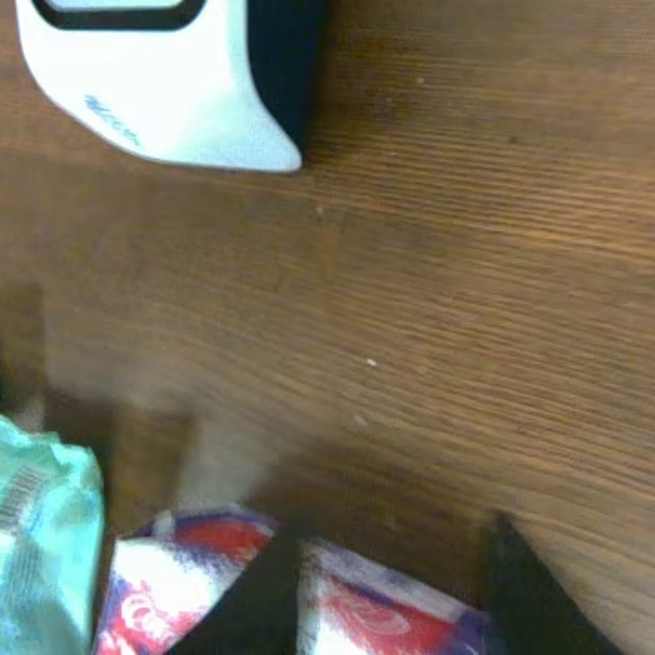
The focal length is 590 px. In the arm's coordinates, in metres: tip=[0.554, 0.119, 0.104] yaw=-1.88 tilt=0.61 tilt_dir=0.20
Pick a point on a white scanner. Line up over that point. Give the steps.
White scanner: at (182, 73)
Spot straight below the gripper: (495, 461)
Gap right in the picture ≈ -0.081 m
Gap up in the picture ≈ 0.117 m
Picture right, in the arm's axes = (cos(yaw), sin(yaw)) = (cos(-1.88), sin(-1.88)) = (-0.304, -0.953)
Picture up, in the arm's axes = (-sin(yaw), cos(yaw)) = (0.953, -0.304)
Move = gap right · picture right + gap up · picture up = -0.081 · (-0.304, -0.953) + 0.117 · (0.953, -0.304) = (0.136, 0.042) m
New position = tip + move = (0.554, 0.119) + (0.136, 0.042) = (0.690, 0.161) m
Distance to move = √(0.136² + 0.042²) = 0.142 m
Lined up before the move (within 0.02 m)? 0.142 ≥ 0.02, so no
